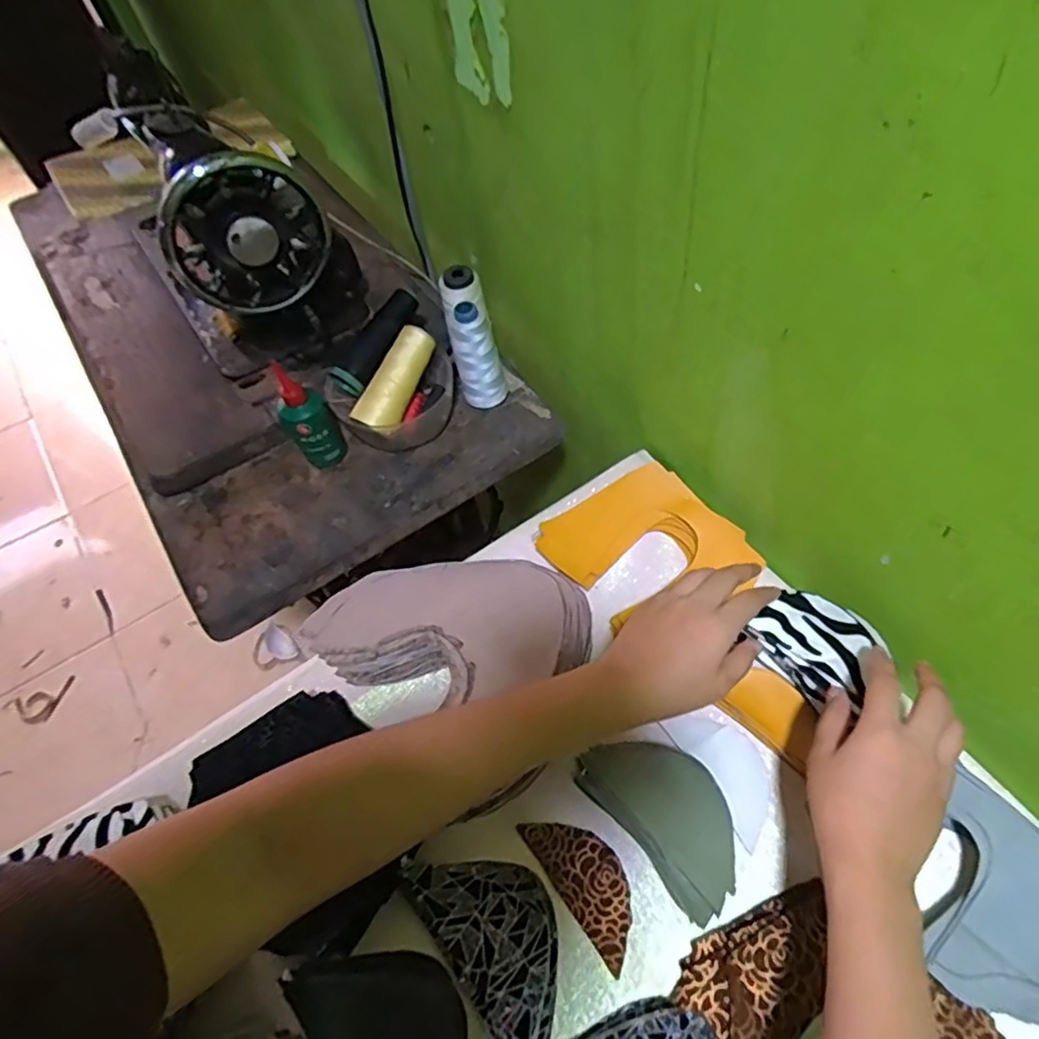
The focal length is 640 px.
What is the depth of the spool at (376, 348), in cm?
64.0
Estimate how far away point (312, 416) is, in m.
0.606
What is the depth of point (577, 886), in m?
0.446
